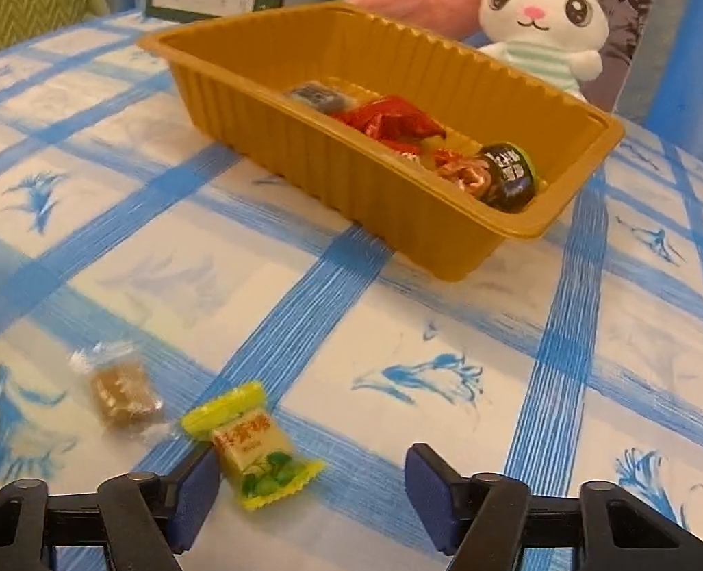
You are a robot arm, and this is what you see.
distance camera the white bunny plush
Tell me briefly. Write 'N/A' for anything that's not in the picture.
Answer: 387 mm or so.
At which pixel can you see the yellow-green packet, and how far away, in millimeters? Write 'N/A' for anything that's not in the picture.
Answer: [257, 450], 157 mm
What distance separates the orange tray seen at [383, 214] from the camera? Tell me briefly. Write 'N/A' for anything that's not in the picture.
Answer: 258 mm, roughly.
